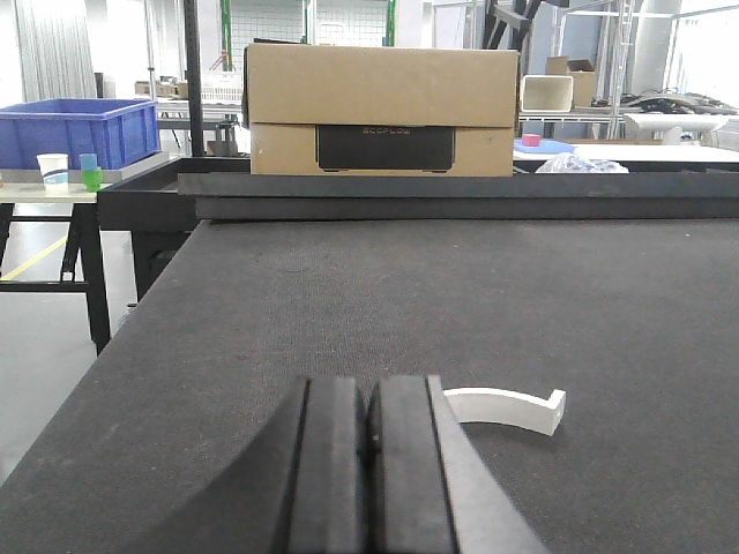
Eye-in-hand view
Please report the distance between the lens and the blue bin near (75, 129). In inches, please. Leave out the unit. 56
What's nearer the camera in this picture, point (236, 286) or point (35, 463)? point (35, 463)
What is the distance between the camera and point (395, 91), in inches? Leave out the unit. 38
